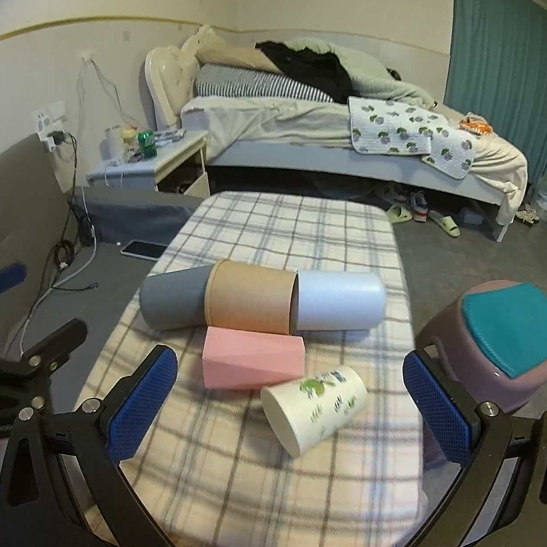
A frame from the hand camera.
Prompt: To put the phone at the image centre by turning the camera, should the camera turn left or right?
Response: left

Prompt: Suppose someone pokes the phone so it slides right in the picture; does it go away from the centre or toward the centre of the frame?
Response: toward the centre

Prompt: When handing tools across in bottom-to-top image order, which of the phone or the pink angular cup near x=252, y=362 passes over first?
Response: the pink angular cup

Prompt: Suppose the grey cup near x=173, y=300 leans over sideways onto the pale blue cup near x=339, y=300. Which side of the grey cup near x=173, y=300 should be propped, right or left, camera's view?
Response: right

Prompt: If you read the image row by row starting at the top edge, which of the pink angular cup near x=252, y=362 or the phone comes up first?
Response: the phone

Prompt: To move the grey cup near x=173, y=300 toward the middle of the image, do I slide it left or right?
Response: right

